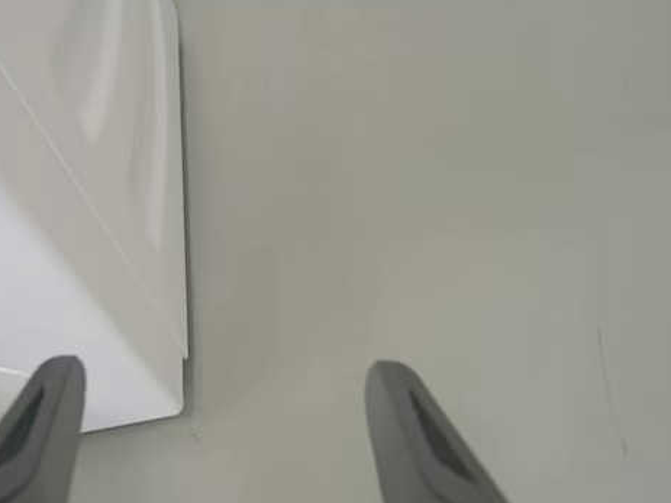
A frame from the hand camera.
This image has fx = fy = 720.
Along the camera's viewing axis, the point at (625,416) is 15.1 inches out.
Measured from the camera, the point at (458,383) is 16.1 inches away.
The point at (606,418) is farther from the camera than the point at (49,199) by 4.1 inches.
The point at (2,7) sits 10.6 inches from the camera.
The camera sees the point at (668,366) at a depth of 15.6 inches.
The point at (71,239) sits 11.6 inches from the camera.
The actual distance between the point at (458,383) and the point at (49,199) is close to 9.5 inches.
